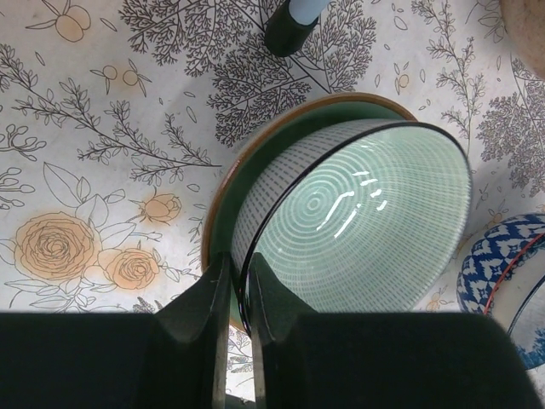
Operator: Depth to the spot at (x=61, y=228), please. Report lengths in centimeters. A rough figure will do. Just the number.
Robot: 18
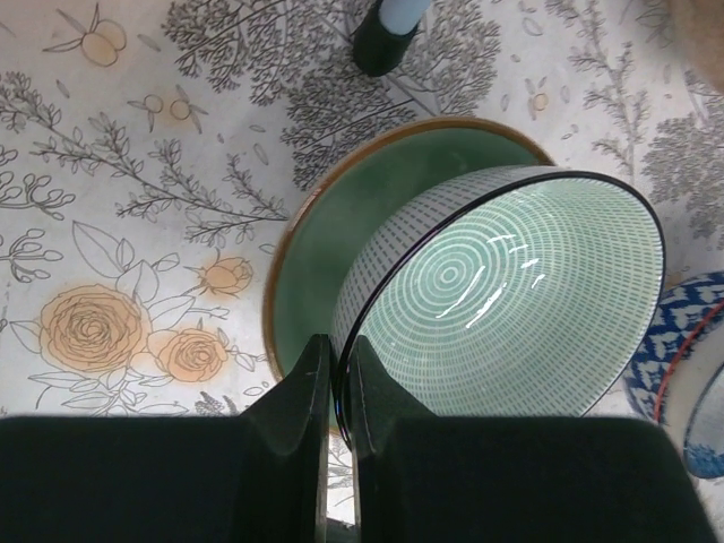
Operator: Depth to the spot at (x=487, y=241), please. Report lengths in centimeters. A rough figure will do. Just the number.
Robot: 17
